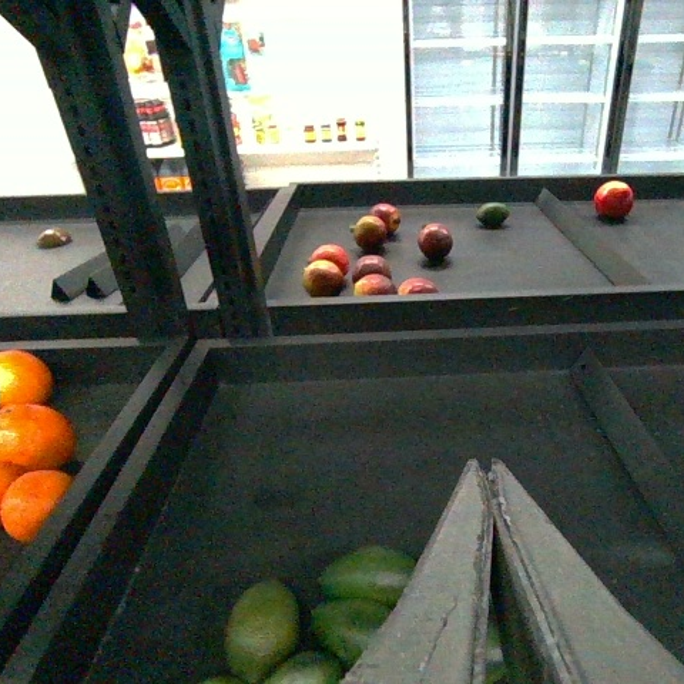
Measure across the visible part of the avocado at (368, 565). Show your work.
Actual size ≈ 4.8 cm
Edges: (363, 597), (371, 547)
Size in the image = √((371 − 363)² + (597 − 547)²) = 51 px
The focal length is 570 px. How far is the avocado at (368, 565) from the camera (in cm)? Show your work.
Distance from the camera = focal length × actual size / size in the image = 570 × 4.8 / 51 = 53.6 cm
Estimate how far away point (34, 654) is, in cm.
44.8
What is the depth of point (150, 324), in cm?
88.9
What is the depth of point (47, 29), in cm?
65.1
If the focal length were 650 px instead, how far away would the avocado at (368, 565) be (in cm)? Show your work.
Distance from the camera = focal length × actual size / size in the image = 650 × 4.8 / 51 = 61.2 cm
